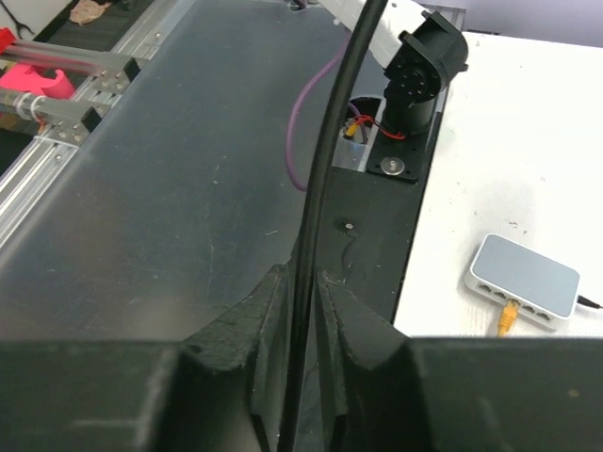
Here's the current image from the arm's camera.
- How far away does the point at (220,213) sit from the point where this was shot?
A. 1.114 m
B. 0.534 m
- B.
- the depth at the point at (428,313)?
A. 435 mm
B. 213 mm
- A.
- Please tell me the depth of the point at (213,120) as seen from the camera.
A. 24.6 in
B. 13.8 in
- A.
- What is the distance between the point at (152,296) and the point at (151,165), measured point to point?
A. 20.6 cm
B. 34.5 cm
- A.
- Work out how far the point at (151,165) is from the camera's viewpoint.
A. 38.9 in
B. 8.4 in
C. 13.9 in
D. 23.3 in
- D.
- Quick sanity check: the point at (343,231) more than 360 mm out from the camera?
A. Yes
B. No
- A.
